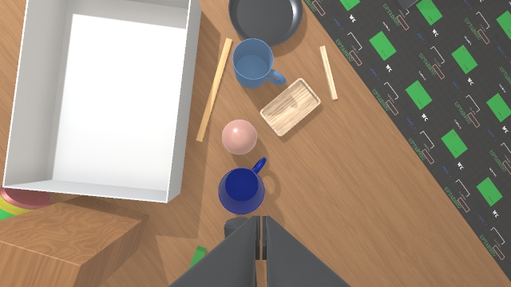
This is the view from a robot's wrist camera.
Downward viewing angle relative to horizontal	87°
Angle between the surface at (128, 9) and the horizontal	0°
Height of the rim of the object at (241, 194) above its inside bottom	3 in
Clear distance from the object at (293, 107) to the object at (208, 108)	4 in
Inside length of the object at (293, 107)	4 in
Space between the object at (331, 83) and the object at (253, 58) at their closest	4 in
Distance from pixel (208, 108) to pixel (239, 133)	4 in
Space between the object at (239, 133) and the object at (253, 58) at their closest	3 in
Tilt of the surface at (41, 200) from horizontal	90°
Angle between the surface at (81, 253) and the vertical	0°
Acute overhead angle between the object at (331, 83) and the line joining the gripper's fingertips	76°
